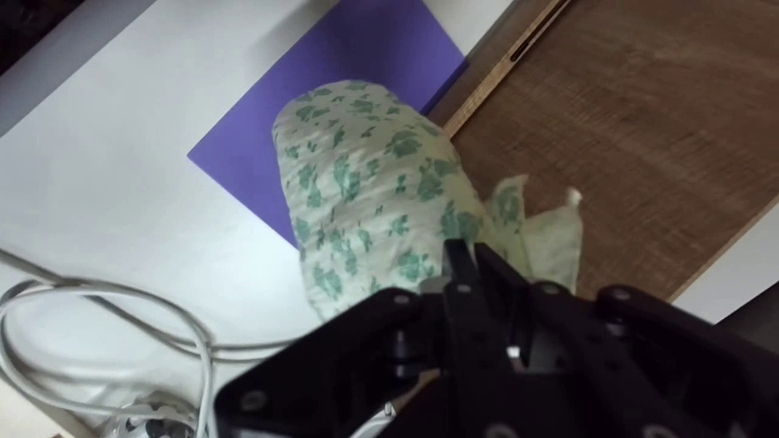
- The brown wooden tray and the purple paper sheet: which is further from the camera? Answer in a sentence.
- Of the brown wooden tray and the purple paper sheet, the more remote from the camera is the purple paper sheet.
